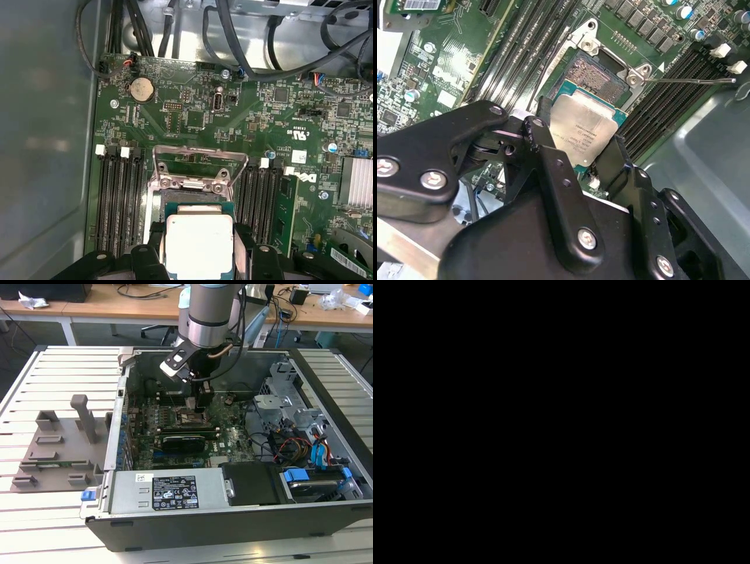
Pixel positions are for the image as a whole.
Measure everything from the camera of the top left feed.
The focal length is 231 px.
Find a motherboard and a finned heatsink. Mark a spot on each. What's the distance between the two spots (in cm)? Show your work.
Motherboard: at (192, 116), depth ≈ 20.6 cm
Finned heatsink: at (356, 183), depth ≈ 19.7 cm
Gap in the image plane ≈ 15.4 cm
Depth gap = 20.6 - 19.7 = 0.9 cm
Total distance = sqrt(gap in the image plane^2 + depth gap^2) = sqrt(15.4^2 + 0.9^2) = 15.4 cm
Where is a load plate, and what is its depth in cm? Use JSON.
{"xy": [201, 166], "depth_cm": 20.8}
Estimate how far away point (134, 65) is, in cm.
19.1
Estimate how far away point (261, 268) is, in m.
0.090
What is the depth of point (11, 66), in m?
0.104
